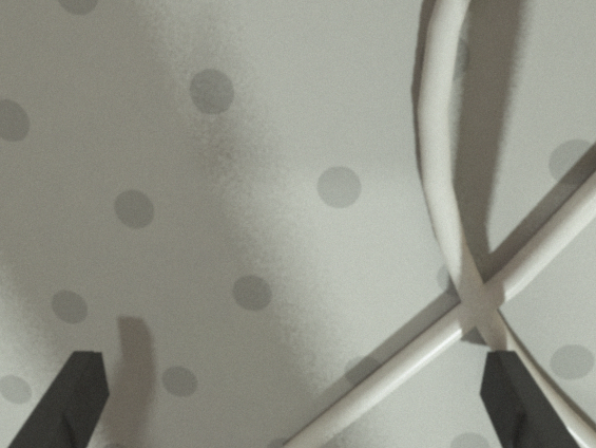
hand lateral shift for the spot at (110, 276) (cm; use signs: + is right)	-4.1
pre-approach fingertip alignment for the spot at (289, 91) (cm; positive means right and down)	-0.1, -5.2
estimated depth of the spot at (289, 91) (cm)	9.9
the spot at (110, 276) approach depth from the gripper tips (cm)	1.9
